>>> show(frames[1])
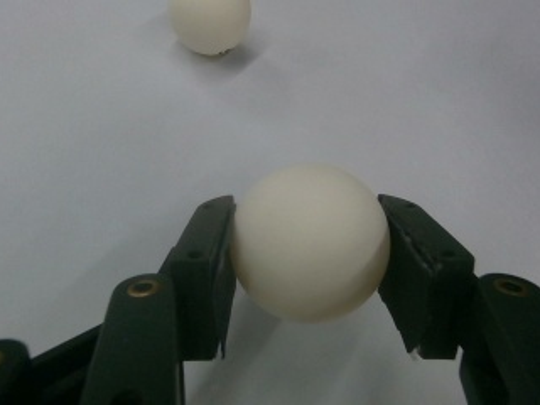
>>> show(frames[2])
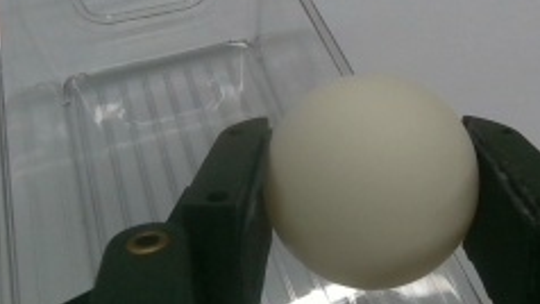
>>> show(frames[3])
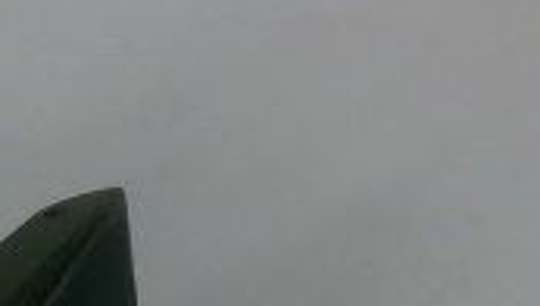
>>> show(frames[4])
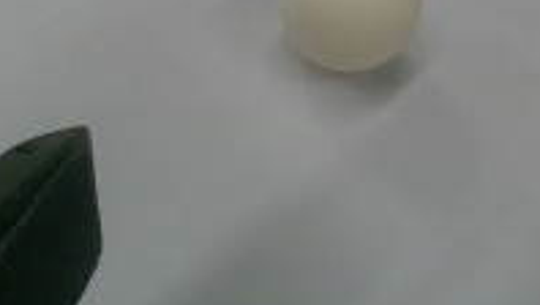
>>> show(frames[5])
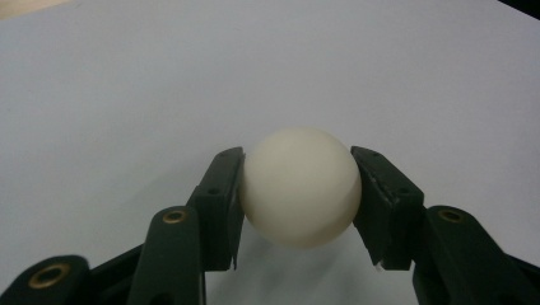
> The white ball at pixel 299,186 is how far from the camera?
2.6 inches
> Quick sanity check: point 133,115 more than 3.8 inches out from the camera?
Yes
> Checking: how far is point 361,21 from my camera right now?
8.8 inches
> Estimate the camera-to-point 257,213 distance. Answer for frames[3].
8.6 inches
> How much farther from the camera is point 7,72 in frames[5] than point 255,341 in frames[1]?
1.2 inches
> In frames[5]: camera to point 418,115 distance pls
6.9 inches
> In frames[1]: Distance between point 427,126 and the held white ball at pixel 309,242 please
5.7 inches
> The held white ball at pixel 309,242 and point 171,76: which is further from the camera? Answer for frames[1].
Point 171,76
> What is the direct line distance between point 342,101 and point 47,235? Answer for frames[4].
4.4 inches
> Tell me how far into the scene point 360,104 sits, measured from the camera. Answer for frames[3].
9.7 inches
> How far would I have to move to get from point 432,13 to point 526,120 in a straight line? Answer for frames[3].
2.5 inches
